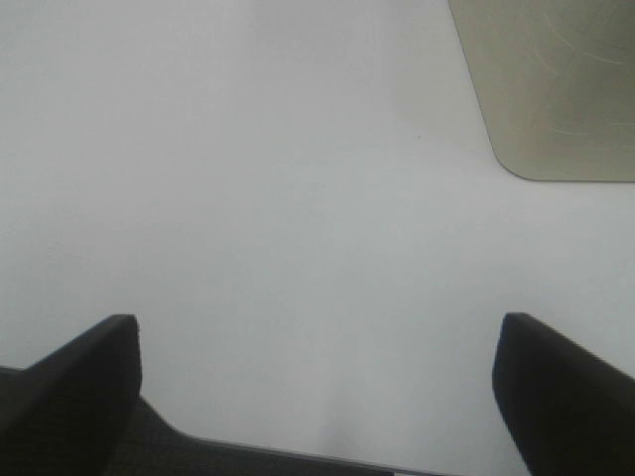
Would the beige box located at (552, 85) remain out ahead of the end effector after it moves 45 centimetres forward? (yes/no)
No
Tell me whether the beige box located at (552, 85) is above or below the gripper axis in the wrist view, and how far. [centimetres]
up: 3.6
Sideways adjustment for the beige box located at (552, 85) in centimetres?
right: 16.6
